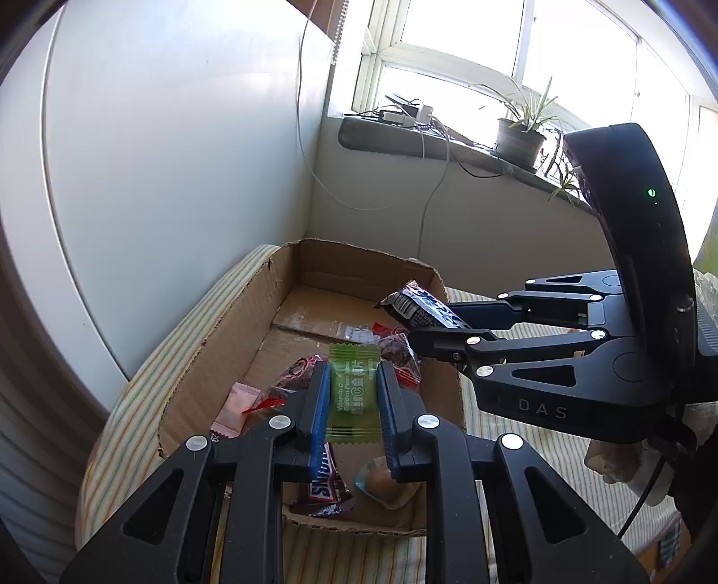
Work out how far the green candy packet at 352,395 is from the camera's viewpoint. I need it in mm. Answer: Around 114 millimetres.
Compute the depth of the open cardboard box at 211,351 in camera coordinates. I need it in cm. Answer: 17.1 centimetres from the camera.
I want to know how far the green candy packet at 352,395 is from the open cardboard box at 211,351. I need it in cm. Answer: Around 11.3 centimetres, point to point.
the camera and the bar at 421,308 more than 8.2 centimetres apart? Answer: yes
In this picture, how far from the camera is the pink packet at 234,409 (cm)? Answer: Roughly 18.2 centimetres from the viewpoint.
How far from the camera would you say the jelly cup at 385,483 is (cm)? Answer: Approximately 14.9 centimetres.
